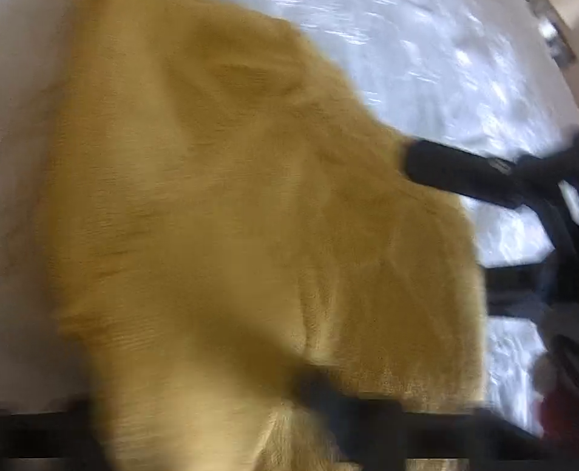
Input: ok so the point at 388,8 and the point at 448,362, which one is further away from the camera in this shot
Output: the point at 388,8
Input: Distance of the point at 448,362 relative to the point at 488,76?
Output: about 0.456 m
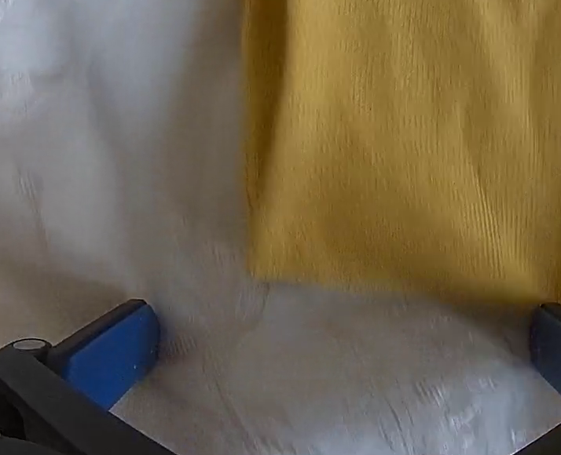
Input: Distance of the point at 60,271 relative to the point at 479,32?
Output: about 0.113 m
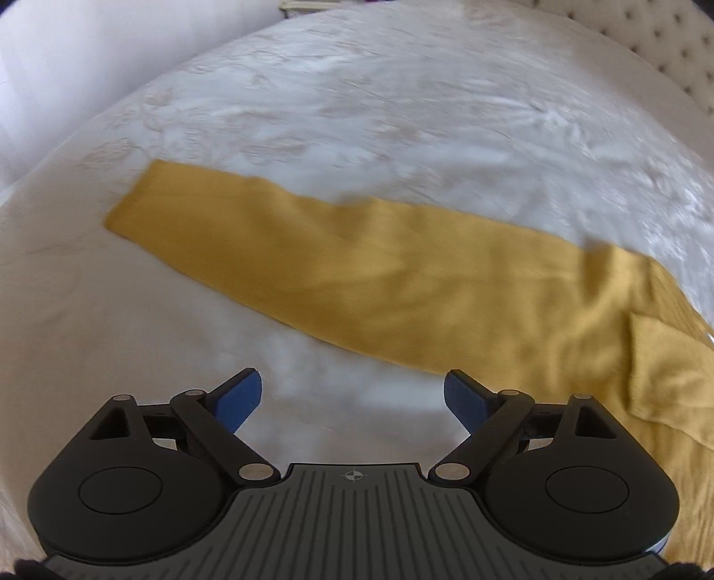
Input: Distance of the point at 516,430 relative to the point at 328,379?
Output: about 0.108 m
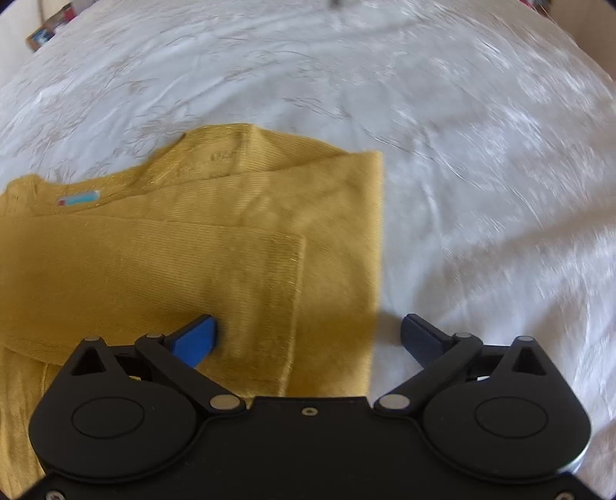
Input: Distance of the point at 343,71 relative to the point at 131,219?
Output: about 0.198 m
